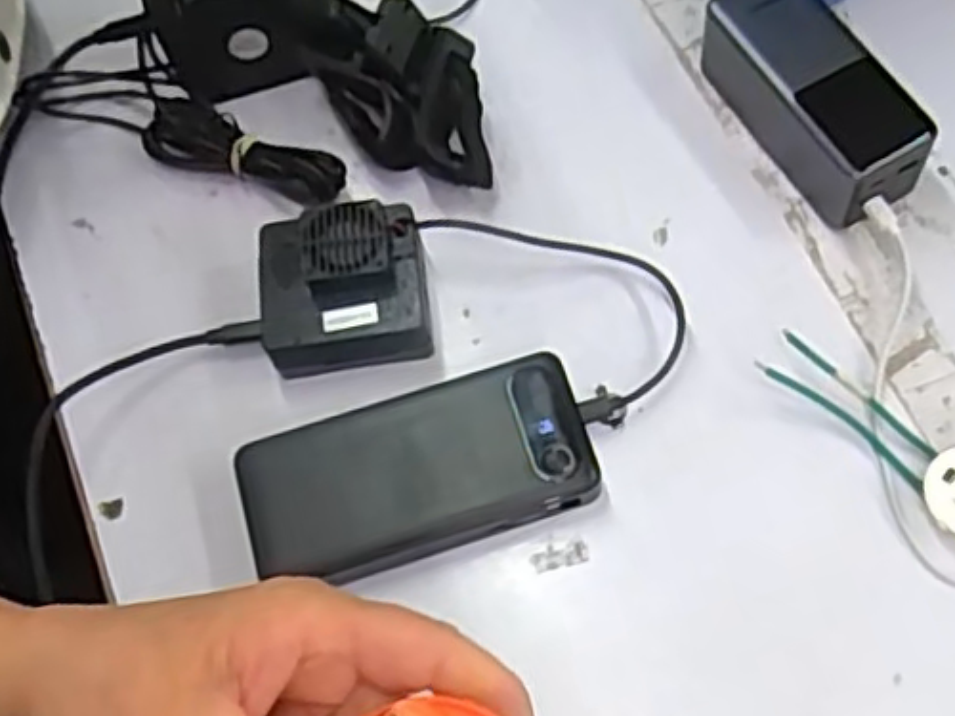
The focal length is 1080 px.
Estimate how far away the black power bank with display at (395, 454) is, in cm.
49.1
